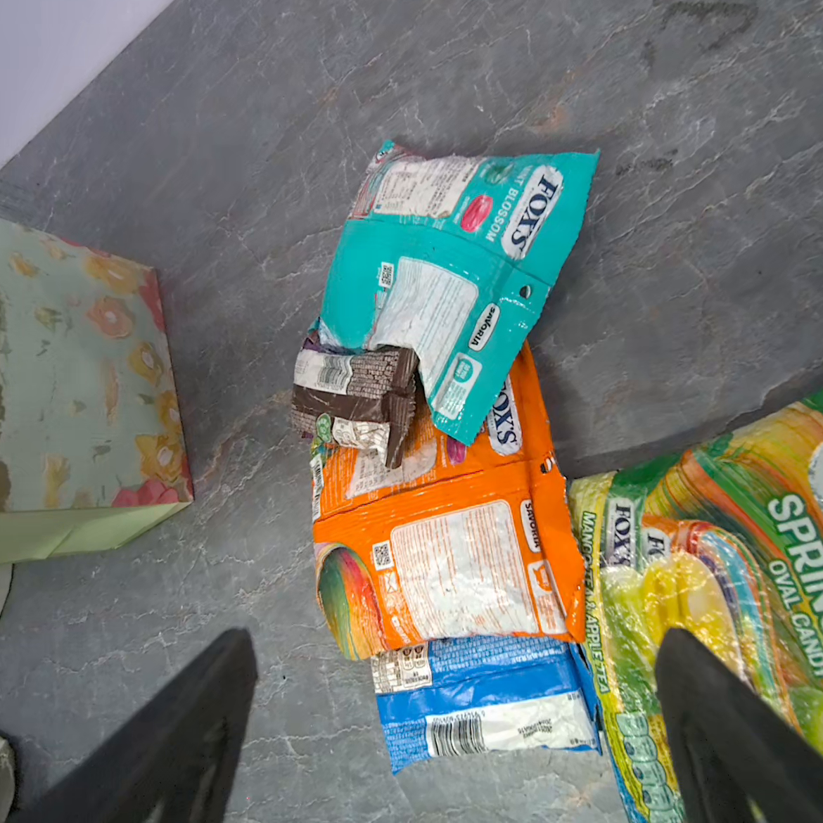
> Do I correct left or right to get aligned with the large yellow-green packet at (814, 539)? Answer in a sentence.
Relative to the gripper, the large yellow-green packet at (814, 539) is on the right.
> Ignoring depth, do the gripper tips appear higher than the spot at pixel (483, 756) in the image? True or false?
True.
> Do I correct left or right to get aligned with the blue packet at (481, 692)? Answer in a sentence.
Relative to the gripper, the blue packet at (481, 692) is on the right.
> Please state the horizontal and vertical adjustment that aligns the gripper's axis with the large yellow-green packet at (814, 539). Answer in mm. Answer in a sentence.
It's 124 mm to the right and 28 mm down in the gripper's frame.
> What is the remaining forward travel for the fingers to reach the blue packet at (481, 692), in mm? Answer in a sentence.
Counting only the direction the gripper points, the blue packet at (481, 692) is ahead of the jaw tips by 78 mm.
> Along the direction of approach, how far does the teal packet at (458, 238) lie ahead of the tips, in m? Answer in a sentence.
The forward offset of the teal packet at (458, 238) from the gripper's fingertips along the approach axis is 0.160 m.
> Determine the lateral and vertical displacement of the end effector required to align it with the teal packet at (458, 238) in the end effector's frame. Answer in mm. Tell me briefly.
Go 5 mm to the right and 46 mm up.
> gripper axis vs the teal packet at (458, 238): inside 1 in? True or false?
false
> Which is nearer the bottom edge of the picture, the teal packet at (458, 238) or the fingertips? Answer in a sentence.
The fingertips are closer to the bottom edge than the teal packet at (458, 238).
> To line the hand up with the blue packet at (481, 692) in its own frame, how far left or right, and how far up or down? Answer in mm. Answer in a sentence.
The gripper should go 15 mm to the right and 137 mm down.
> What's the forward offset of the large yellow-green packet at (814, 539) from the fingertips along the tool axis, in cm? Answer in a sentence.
The fingertips would draw even with the large yellow-green packet at (814, 539) after a forward move of 5.8 cm.
